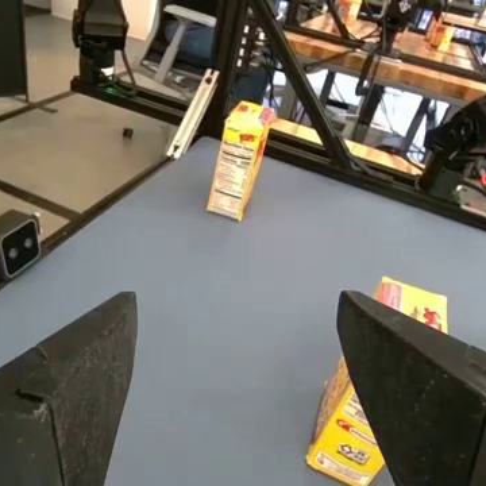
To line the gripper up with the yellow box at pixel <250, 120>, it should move four centimetres right and one centimetre up.
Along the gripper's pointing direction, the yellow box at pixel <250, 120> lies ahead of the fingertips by forty centimetres.
